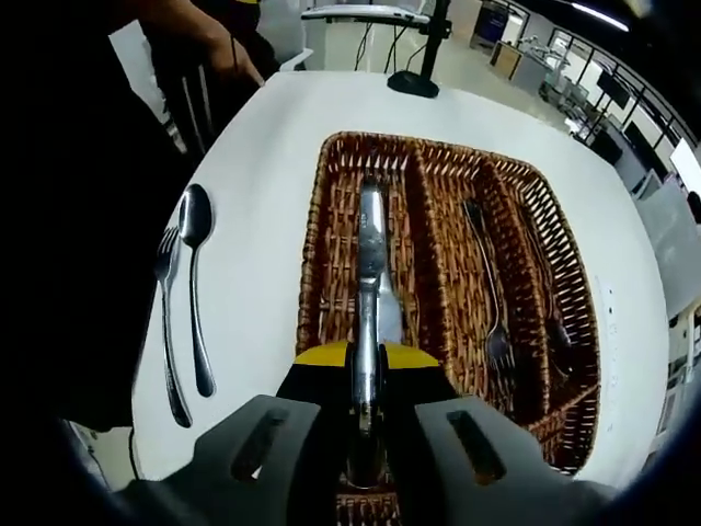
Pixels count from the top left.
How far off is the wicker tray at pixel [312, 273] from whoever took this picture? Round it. Around 5 inches
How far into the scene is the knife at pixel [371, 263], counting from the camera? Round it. Around 5 inches
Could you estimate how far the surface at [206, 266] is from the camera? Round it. Around 7 inches
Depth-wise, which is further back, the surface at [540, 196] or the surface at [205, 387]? The surface at [540, 196]
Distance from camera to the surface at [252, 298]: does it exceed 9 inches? No
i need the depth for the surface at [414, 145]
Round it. Around 8 inches
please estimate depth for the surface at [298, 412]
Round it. Around 2 inches
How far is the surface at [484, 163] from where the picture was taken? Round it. Around 8 inches
